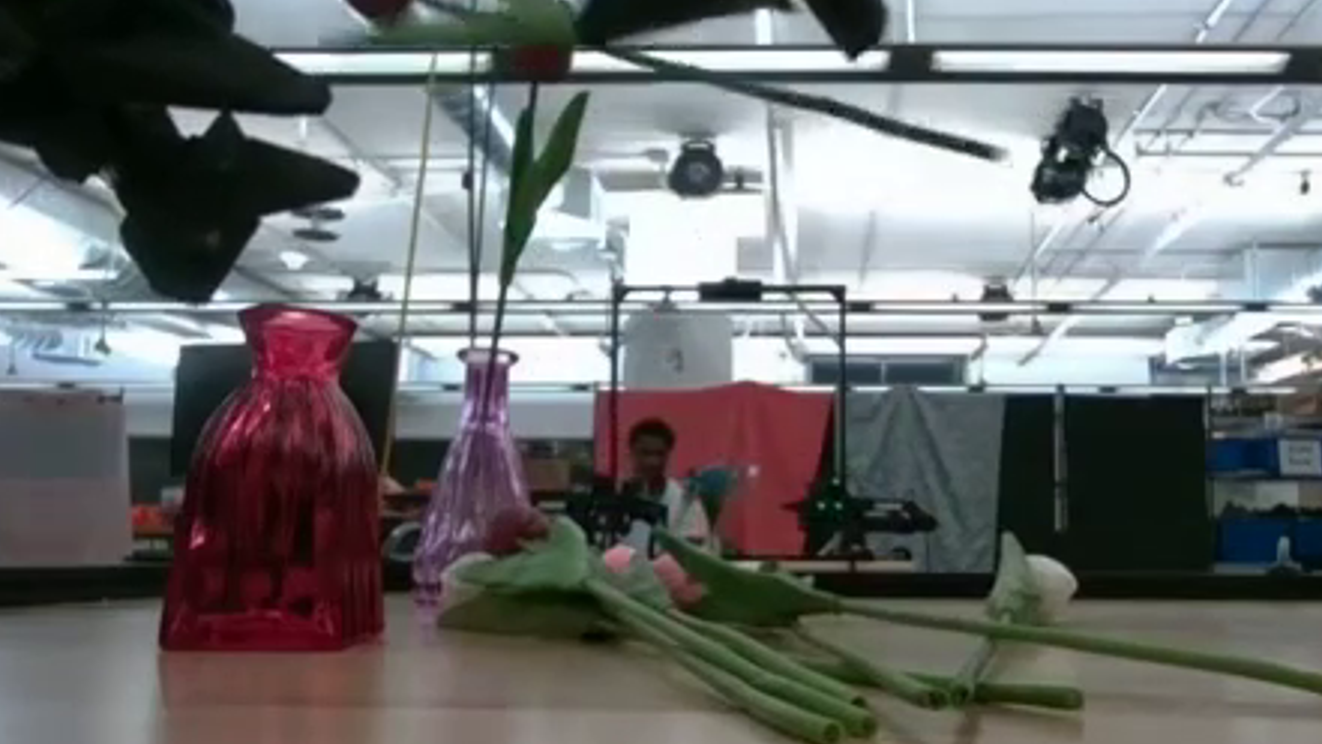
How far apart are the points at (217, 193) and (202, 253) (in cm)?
7.1
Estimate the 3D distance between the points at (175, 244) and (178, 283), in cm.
2.8
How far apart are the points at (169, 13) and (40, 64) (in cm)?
4.8
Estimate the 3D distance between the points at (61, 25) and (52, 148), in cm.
6.6
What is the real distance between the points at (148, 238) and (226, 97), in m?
0.111
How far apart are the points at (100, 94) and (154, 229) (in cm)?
8.3
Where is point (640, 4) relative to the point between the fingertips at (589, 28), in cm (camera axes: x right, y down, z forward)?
2.2, -0.2, -1.6
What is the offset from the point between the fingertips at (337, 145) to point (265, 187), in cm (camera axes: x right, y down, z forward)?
-3.4, 1.3, 1.3
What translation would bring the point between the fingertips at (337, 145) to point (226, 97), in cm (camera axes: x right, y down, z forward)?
-2.3, -0.7, -3.2
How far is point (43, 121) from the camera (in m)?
0.349
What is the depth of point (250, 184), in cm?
38.2
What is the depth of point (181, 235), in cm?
38.8
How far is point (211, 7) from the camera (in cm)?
41.2
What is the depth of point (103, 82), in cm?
32.5
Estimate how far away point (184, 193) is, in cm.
38.0
